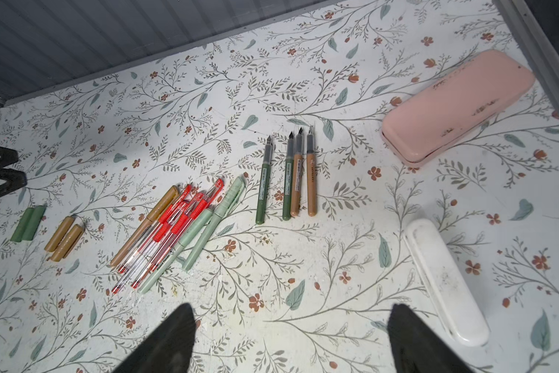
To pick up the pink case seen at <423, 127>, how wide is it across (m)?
~0.070 metres

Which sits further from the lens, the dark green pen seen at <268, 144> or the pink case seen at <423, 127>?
the dark green pen

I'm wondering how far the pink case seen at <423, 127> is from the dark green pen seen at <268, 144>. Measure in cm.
~20.5 centimetres

